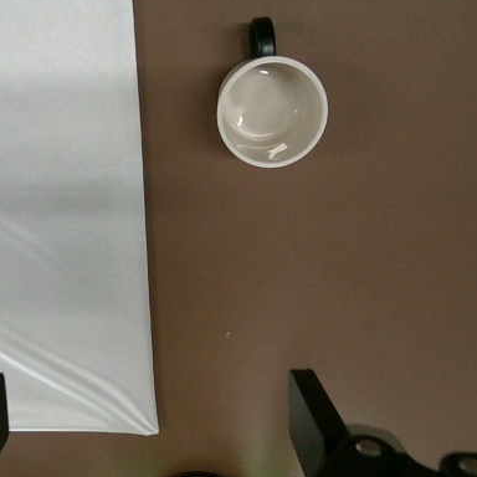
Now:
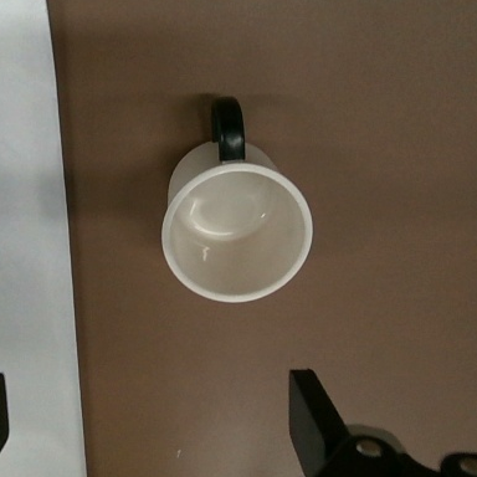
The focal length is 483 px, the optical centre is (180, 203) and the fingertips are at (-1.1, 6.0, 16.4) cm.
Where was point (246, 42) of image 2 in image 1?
out of view
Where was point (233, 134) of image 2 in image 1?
[266, 40]
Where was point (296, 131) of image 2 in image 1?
[316, 48]
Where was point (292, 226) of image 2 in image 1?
[313, 111]
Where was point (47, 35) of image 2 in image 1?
out of view
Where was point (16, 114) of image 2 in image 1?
[103, 43]
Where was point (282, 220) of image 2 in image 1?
[306, 112]
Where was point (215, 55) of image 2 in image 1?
out of view
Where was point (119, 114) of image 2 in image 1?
[181, 42]
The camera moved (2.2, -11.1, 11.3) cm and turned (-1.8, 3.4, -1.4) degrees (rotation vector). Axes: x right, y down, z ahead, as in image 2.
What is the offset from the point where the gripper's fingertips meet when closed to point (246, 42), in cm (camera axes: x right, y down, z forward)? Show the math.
Same point in image 1: out of view, so can't triangulate
Depth ≈ 34.2 cm
Right of the camera = (x − centre x) × depth ÷ focal length = (246 − 180) × 34.2 ÷ 483 = 4.7 cm
Down from the camera = (y − centre y) × depth ÷ focal length = (42 − 203) × 34.2 ÷ 483 = -11.4 cm
Offset = (right, down, depth) − fingertips = (4.7, -11.4, 34.2) − (-1.1, 6.0, 16.4) = (5.8, -17.4, 17.8) cm
Between the fingers? no
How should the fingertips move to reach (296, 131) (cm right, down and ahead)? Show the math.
Same point in image 1: (316, 48)
Lens distortion: small
With the camera's turn undone = (316, 48) rotated by (1.8, -3.4, 1.4) degrees = (291, 37)
Disparity in y = 37 − 131 = -94 px
Pixels from centre = 37 − 203 = -166 px
Depth = (focal length × move down − pixels from centre × move ahead) ÷ disparity = (483 × (-11.1) − (-166) × 11.3) ÷ (-94) = (-5361.3 − (-1875.8)) ÷ (-94) = -3485.5 ÷ (-94) = 37.1 cm
Right of the camera = (x − centre x) × depth ÷ focal length = (296 − 180) × 37.1 ÷ 483 = 8.9 cm
Down from the camera = (y − centre y) × depth ÷ focal length = (131 − 203) × 37.1 ÷ 483 = -5.5 cm
Offset = (right, down, depth) − fingertips = (8.9, -5.5, 37.1) − (-1.1, 6.0, 16.4) = (10.0, -11.5, 20.7) cm
Between the fingers? no
